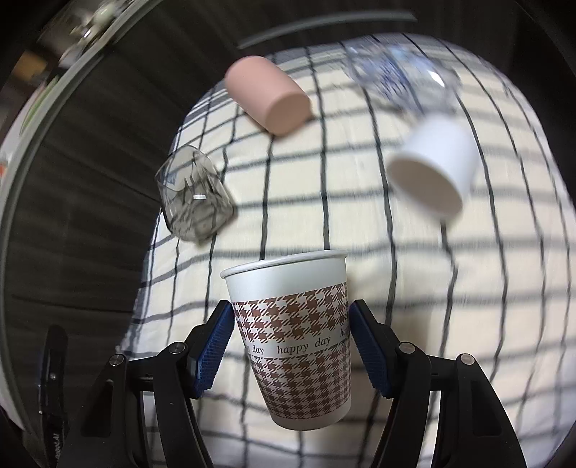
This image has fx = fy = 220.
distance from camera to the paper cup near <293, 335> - 0.088 m
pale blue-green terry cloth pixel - no pale blue-green terry cloth in this image
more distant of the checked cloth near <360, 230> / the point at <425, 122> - the checked cloth near <360, 230>
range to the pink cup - 0.186 m
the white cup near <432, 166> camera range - 0.109 m
